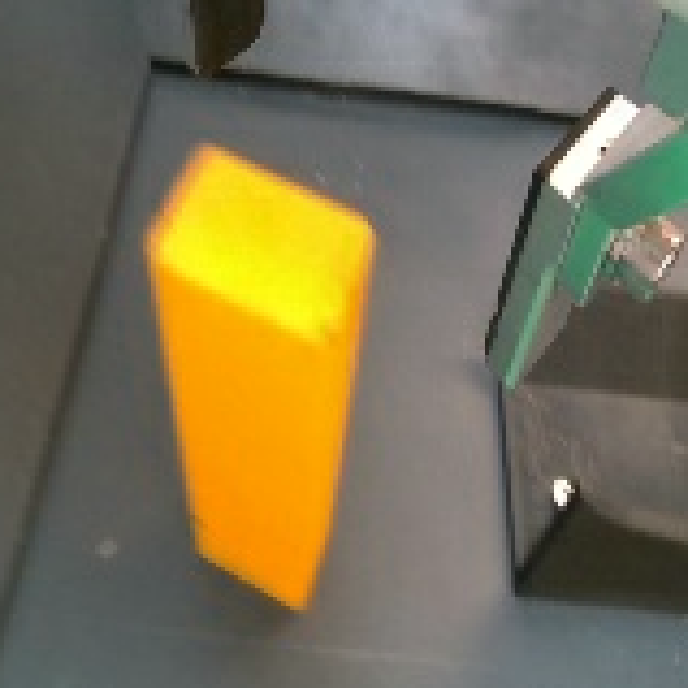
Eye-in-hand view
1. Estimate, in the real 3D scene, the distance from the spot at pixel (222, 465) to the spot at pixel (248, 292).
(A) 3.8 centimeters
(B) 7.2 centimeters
B
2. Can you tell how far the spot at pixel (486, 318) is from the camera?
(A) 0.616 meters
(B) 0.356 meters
B
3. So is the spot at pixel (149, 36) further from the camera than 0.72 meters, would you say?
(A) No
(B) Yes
A
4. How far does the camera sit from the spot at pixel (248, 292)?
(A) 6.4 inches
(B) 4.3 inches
A
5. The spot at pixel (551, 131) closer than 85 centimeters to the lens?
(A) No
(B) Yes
B
